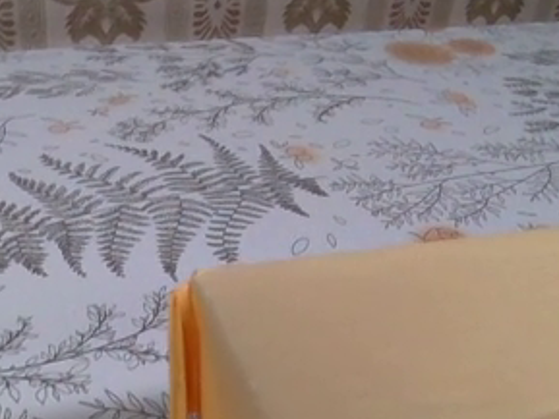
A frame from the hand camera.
Looking through the camera, the spot at pixel <124, 112> is about 14.1 inches away.
The z-distance from the camera to the spot at pixel <364, 182> is 12.8 inches.
The spot at pixel <530, 344> has a depth from the camera of 2.7 inches.
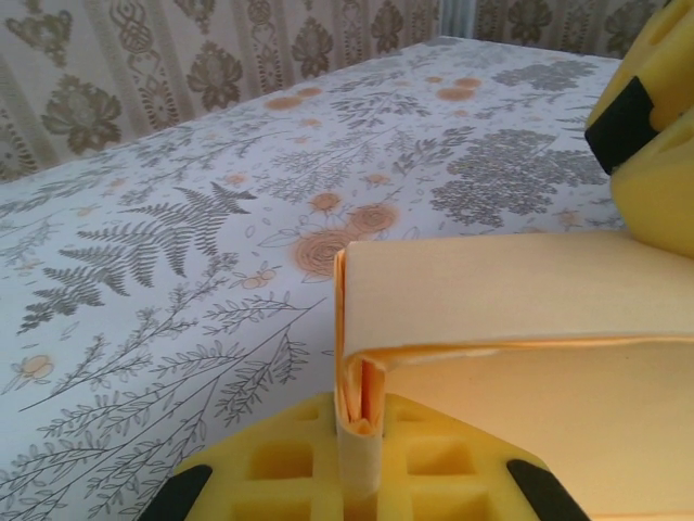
Looking through the camera, the spot at pixel <617, 144> is about 3.9 inches away.
The z-distance from the camera to the spot at pixel <254, 151> is 14.2 inches.
The spot at pixel <258, 207> has a depth from the camera of 11.4 inches.
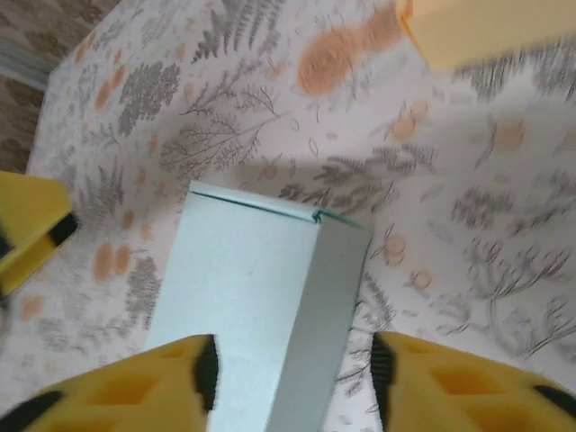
Looking through the camera, the spot at pixel <6, 219> is about 5.6 inches away.
The z-distance from the camera to the spot at pixel <106, 119> is 17.1 inches.
The spot at pixel <404, 28> has a depth from the camera of 5.9 inches.
